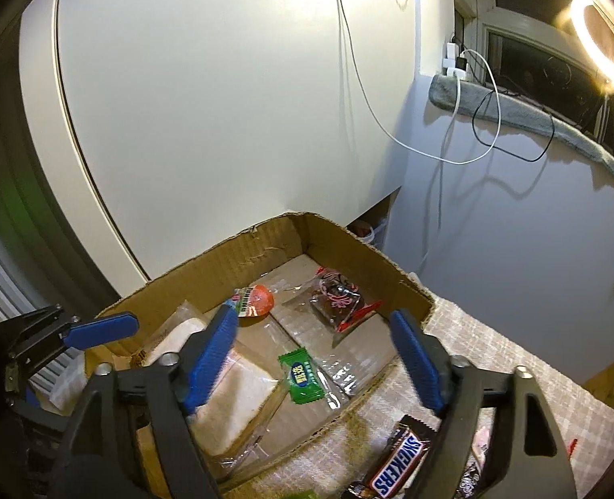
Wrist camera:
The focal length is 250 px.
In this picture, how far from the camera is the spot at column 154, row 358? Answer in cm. 15.3 cm
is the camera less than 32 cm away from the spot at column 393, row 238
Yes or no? no
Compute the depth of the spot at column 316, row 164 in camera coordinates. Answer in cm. 37.2 cm
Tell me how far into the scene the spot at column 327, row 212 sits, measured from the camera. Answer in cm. 45.8 cm
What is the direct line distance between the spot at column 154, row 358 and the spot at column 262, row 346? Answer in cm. 9.6 cm
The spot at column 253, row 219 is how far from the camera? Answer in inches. 13.2 in
